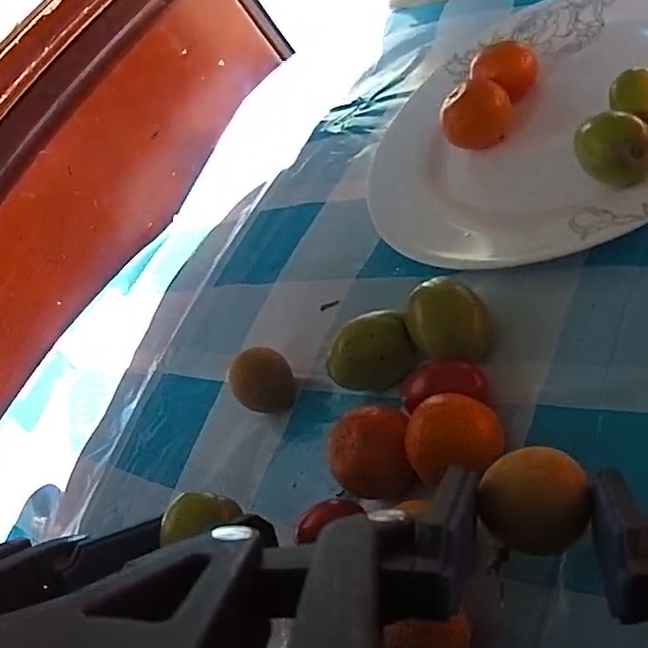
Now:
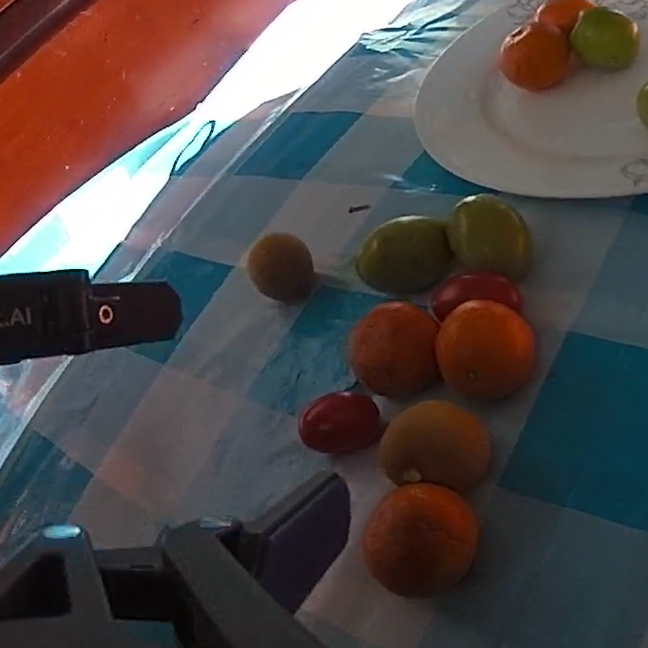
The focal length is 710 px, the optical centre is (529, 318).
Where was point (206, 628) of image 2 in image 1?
on the gripper
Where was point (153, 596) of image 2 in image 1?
on the gripper
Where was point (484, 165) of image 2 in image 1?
[437, 243]
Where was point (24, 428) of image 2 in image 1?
hidden
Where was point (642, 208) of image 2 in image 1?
[596, 260]
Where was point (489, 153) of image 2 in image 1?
[442, 228]
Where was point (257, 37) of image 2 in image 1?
[220, 136]
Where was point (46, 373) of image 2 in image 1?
[74, 506]
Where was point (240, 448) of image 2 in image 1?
hidden
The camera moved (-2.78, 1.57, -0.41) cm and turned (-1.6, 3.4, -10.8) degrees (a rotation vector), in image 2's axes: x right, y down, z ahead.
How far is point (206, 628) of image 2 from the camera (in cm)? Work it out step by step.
In image 1: it moves with the camera, so can't triangulate
Estimated depth ≈ 6.8 cm
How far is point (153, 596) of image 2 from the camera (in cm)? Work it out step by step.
In image 1: it moves with the camera, so can't triangulate
Estimated depth ≈ 7.7 cm
